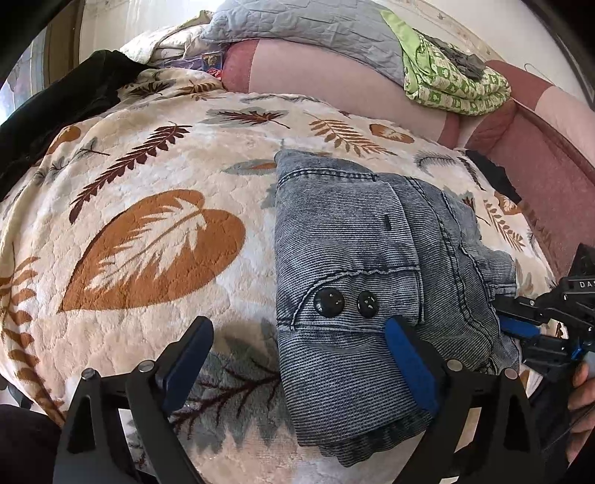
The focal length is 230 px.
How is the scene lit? Brightly, with daylight-like lighting.
Which of the two, the point at [286, 231] or the point at [339, 96], is further from the camera? the point at [339, 96]
Depth ordering question: the point at [278, 69] in front of the faded blue-grey denim pants located at [356, 260] relative to the camera? Reply YES or NO. NO
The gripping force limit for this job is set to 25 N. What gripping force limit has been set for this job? The gripping force limit is 25 N.
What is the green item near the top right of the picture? It is a piece of green and white patterned fabric.
Can you measure the point at [153, 286] to the point at [160, 260]? (in meters) 0.021 m
I want to know how far the point at [286, 231] is from the faded blue-grey denim pants located at [356, 260]. (in meters) 0.046 m
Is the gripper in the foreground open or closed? The gripper is open, with its two jaws spread apart.
